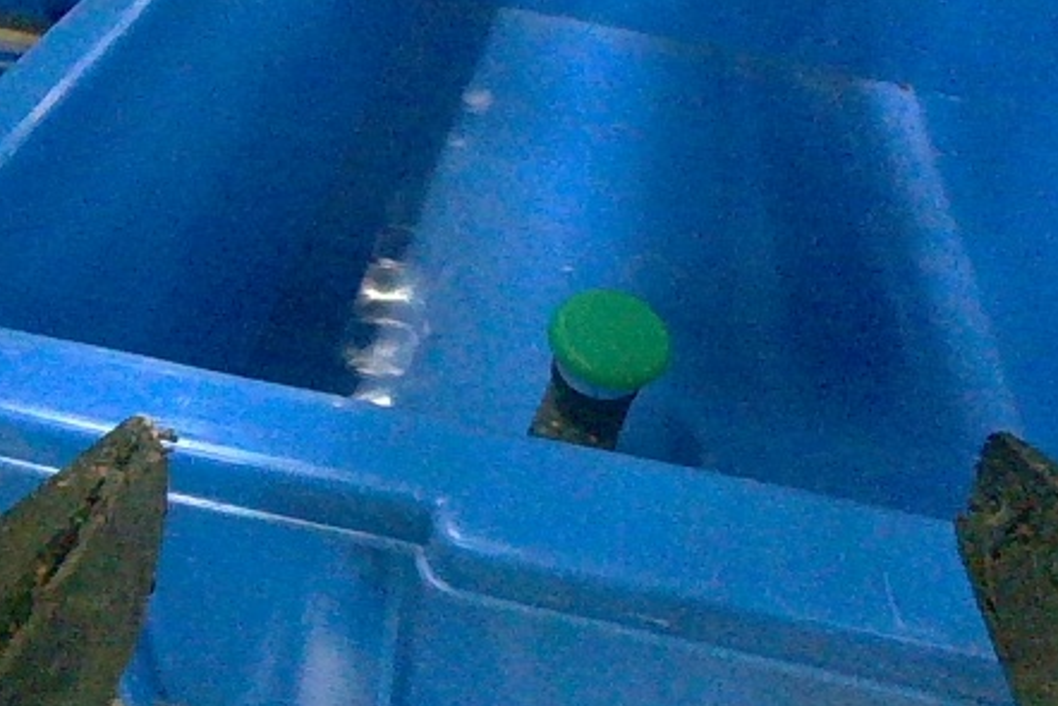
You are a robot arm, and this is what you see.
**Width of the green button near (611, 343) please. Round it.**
Close to 4 centimetres.

